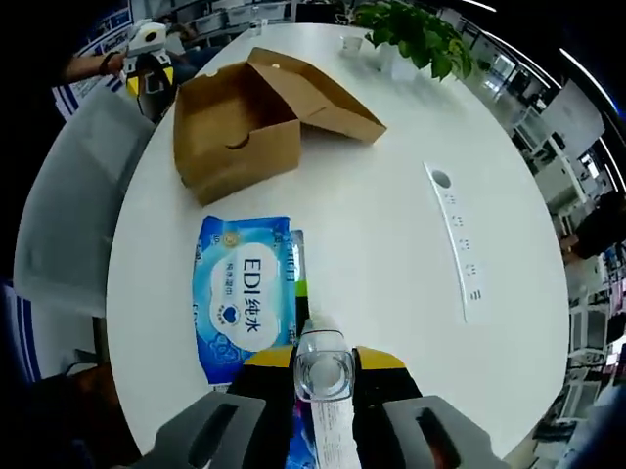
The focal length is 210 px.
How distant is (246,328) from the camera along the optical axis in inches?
7.16

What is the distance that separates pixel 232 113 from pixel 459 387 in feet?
2.042

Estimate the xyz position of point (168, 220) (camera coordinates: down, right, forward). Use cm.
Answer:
(-4.5, -22.5, 24.0)

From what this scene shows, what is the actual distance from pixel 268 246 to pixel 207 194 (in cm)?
12.1

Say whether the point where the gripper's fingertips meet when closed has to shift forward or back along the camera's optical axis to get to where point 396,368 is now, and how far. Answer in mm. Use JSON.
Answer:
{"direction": "back", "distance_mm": 50}

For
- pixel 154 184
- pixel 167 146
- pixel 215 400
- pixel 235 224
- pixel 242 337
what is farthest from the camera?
pixel 167 146

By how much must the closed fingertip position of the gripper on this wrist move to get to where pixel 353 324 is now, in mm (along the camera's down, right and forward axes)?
(30, 25, 100)

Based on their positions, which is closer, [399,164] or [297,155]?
[297,155]

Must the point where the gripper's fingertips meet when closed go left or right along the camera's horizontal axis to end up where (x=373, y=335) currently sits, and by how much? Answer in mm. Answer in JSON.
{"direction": "right", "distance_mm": 48}

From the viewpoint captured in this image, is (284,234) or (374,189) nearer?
(284,234)

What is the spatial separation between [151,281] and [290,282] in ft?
0.674

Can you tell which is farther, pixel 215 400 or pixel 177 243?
pixel 177 243

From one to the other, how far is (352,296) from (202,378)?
0.698ft

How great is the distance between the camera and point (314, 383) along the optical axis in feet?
0.250

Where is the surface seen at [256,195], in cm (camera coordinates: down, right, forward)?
(-7.5, -9.0, 26.6)

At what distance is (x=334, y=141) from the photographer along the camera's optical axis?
314mm

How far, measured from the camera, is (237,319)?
0.183m

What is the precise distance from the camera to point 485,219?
307mm

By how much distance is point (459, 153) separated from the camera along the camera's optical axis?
14.11 inches

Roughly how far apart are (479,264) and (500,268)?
0.067m

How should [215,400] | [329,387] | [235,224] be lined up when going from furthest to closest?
[235,224]
[329,387]
[215,400]

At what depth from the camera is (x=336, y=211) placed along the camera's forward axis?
27.1 centimetres

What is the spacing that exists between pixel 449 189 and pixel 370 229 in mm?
193

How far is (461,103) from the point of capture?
19.29 inches

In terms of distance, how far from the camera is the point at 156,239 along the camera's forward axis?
9.03 inches

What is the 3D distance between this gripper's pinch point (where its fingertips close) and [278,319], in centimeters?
8.3

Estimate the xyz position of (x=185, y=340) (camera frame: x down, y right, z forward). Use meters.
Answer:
(0.110, -0.168, 0.196)
